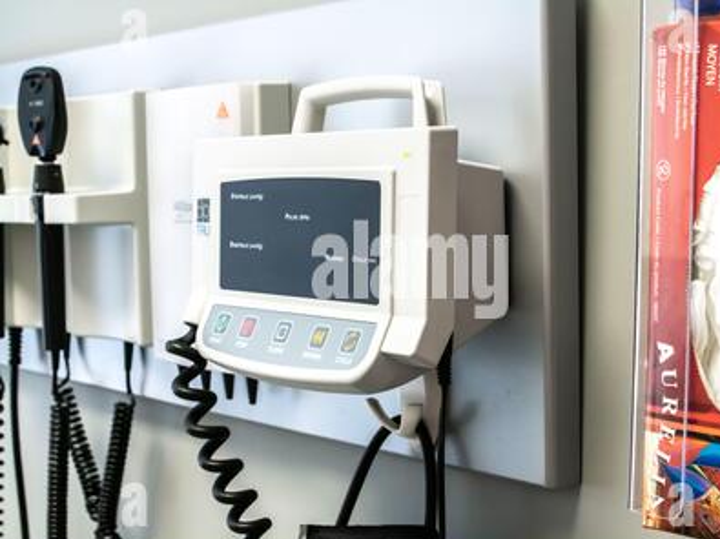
Relative to the camera, the black diagnostic instrument seen at (46, 181) sits at a depth of 117.6 centimetres.
Checking the spot at (137, 445) against the spot at (221, 306), the one with less depth is the spot at (221, 306).
As far as I can tell, the black rubber hose seen at (214, 441) is 105.9 centimetres from the camera.
